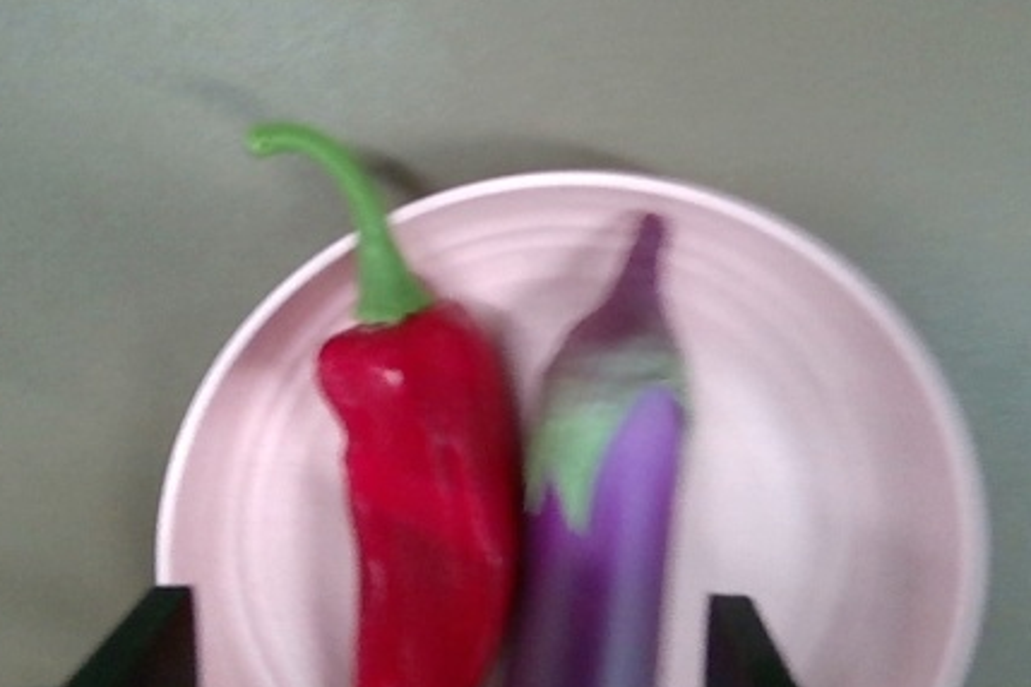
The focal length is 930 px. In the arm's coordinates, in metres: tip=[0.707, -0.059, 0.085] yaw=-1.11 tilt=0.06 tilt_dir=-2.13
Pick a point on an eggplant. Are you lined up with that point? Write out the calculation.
Eggplant: at (594, 604)
Going straight down, the gripper lands at: (457, 551)
Error right in the picture ≈ 0.030 m
Error up in the picture ≈ -0.009 m
Picture right, in the arm's axes = (cos(yaw), sin(yaw)) = (cos(-1.11), sin(-1.11)) = (0.445, -0.896)
Picture up, in the arm's axes = (-sin(yaw), cos(yaw)) = (0.896, 0.445)
Move = error right · picture right + error up · picture up = 0.030 · (0.445, -0.896) + (-0.009) · (0.896, 0.445) = (0.005, -0.031) m
New position = tip + move = (0.707, -0.059) + (0.005, -0.031) = (0.712, -0.090) m
Distance to move = √(0.005² + (-0.031)²) = 0.031 m
Lined up (within 0.02 m)? 0.031 ≥ 0.02, so no
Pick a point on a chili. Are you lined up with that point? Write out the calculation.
Chili: at (426, 532)
Going straight down, the gripper lands at: (457, 551)
Error right in the picture ≈ -0.007 m
Error up in the picture ≈ 0.004 m
Picture right, in the arm's axes = (cos(yaw), sin(yaw)) = (cos(-1.11), sin(-1.11)) = (0.445, -0.896)
Picture up, in the arm's axes = (-sin(yaw), cos(yaw)) = (0.896, 0.445)
Move = error right · picture right + error up · picture up = -0.007 · (0.445, -0.896) + 0.004 · (0.896, 0.445) = (0.000, 0.008) m
New position = tip + move = (0.707, -0.059) + (0.000, 0.008) = (0.707, -0.051) m
Distance to move = √(0.000² + 0.008²) = 0.008 m
Lined up (within 0.02 m)? 0.008 < 0.02, so yes
